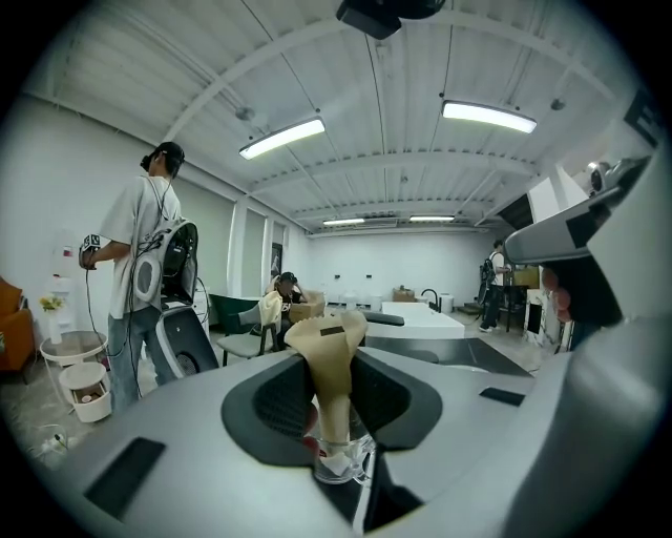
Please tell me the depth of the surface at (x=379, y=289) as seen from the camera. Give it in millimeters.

4732 millimeters

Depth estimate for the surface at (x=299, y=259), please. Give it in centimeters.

502.1 centimeters

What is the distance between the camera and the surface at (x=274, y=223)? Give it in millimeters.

4155 millimeters

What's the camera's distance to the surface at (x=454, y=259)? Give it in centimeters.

404.3 centimeters

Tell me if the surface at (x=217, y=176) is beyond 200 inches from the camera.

No

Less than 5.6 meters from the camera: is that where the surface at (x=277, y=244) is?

Yes

